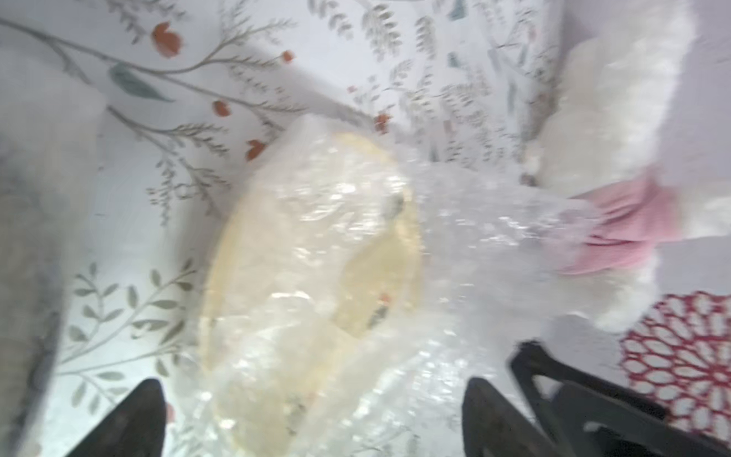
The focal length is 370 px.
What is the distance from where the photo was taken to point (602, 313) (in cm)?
42.0

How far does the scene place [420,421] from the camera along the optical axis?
0.283 m

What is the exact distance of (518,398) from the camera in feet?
1.011

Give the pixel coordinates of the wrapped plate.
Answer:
(308, 271)

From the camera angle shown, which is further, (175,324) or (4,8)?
(175,324)

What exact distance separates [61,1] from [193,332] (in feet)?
0.371

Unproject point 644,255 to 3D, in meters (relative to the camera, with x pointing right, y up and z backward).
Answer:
(0.263, -0.020, -0.396)

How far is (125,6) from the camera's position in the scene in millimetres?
107

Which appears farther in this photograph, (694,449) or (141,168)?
(694,449)

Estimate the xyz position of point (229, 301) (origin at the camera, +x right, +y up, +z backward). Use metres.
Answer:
(-0.052, -0.025, -0.138)

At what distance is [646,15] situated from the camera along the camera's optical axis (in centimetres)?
35.6

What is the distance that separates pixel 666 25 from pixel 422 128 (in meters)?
0.270

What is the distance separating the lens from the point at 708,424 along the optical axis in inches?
19.76

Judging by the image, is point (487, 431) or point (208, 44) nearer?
point (487, 431)

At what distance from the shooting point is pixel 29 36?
0.090 metres

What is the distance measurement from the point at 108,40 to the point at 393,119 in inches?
6.10

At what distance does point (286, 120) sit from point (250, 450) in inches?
5.21

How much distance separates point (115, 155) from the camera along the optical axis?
0.366ft
